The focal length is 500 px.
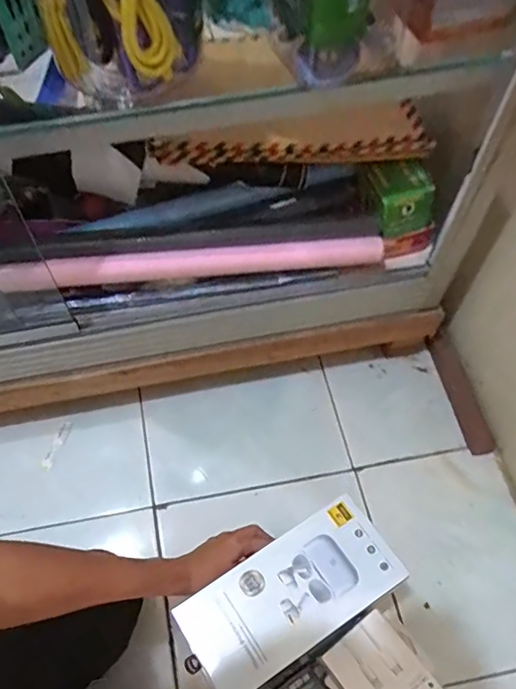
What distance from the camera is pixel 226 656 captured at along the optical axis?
0.360 meters

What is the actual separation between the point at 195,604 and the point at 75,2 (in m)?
0.503

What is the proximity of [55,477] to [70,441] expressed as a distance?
6.0 centimetres

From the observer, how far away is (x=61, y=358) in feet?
2.166

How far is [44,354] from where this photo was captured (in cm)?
64.9

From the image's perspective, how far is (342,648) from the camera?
1.292ft

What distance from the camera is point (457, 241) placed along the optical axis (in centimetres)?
65.3

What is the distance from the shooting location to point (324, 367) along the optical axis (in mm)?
826

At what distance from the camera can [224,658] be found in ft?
1.179

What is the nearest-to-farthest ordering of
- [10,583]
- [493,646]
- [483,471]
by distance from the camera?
[10,583]
[493,646]
[483,471]

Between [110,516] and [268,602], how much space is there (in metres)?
0.375

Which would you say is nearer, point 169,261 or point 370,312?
point 169,261

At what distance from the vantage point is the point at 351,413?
79.1cm

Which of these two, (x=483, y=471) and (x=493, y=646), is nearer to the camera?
(x=493, y=646)

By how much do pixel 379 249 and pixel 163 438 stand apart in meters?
0.410

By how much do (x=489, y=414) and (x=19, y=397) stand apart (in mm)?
683

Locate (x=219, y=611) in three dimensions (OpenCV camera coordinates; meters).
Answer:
(-0.031, 0.219, 0.378)

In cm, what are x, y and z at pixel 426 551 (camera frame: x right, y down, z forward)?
(23.3, 28.9, 66.5)

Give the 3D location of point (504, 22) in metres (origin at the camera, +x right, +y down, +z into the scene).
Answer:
(0.230, -0.291, 0.551)

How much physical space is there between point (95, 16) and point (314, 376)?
1.738 ft

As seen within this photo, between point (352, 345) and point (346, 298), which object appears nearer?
point (346, 298)

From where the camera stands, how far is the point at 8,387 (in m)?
0.672

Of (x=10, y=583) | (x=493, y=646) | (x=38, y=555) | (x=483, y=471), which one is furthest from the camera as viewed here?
(x=483, y=471)
